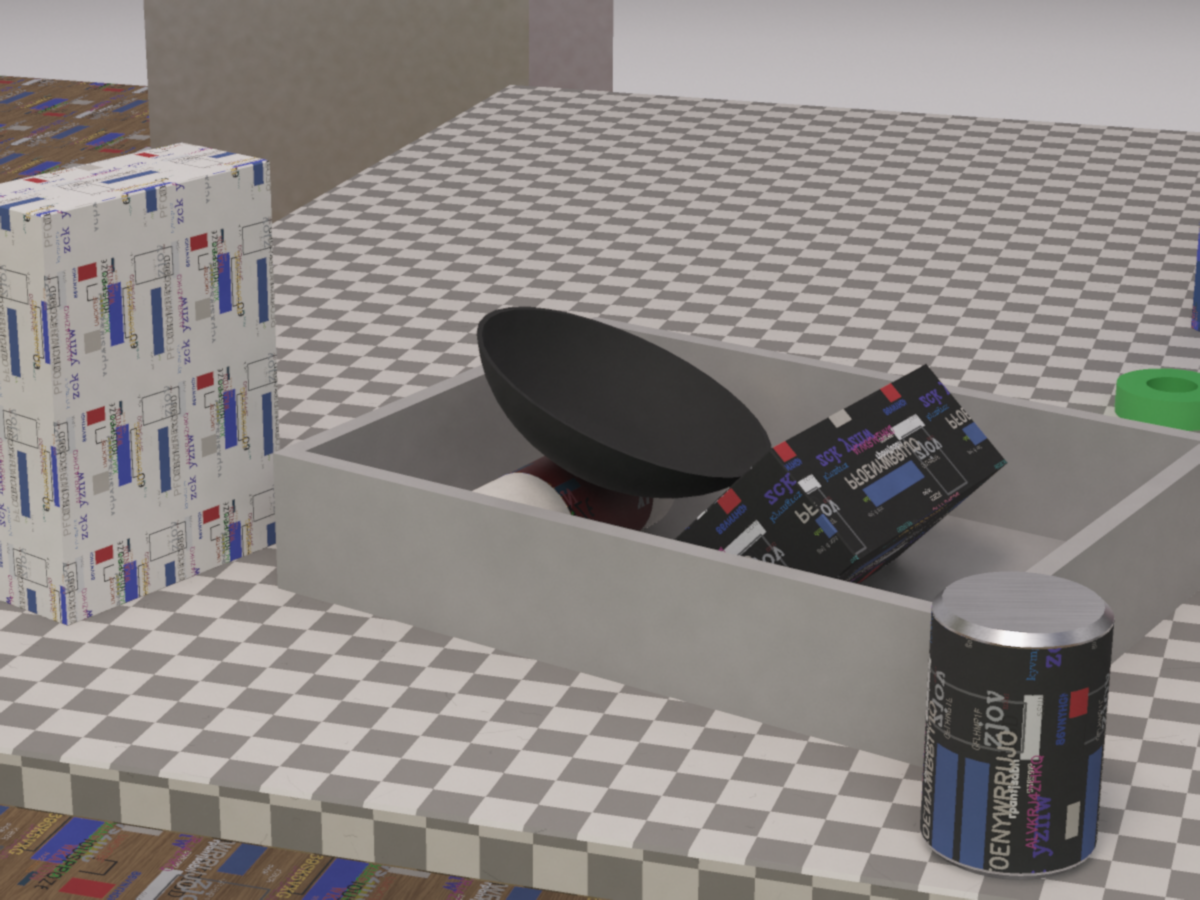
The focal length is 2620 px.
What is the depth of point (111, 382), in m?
1.307
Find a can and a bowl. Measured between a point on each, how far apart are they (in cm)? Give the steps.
Can: at (1015, 724), depth: about 105.1 cm
Bowl: at (616, 405), depth: about 142.1 cm
Offset across the image: about 20.7 cm
Depth offset = 142.1 - 105.1 = 37.0 cm
Distance = sqrt(offset across the image^2 + depth offset^2) = sqrt(20.7^2 + 37.0^2) = 42.4 cm
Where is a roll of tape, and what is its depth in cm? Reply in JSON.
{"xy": [1160, 397], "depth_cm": 162.1}
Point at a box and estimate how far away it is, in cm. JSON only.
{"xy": [854, 484], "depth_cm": 125.7}
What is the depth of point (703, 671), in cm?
122.9
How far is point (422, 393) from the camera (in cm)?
143.8
